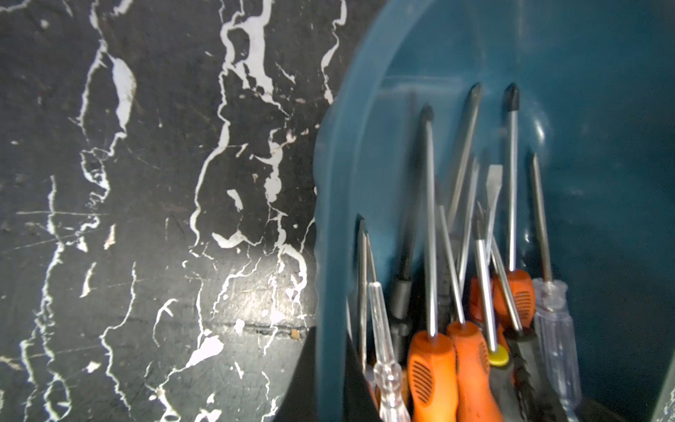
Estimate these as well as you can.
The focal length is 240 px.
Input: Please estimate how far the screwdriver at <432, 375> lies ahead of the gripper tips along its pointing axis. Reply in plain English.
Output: Counting only the direction the gripper points, the screwdriver at <432, 375> is ahead of the jaw tips by 0.7 cm.
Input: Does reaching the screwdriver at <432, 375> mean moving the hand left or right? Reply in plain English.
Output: To bring the tool in line with the screwdriver at <432, 375>, nudge it right.
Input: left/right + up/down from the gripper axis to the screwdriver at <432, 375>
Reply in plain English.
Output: The sideways and vertical offset from the gripper's axis to the screwdriver at <432, 375> is 5.0 cm to the right and 3.5 cm down.
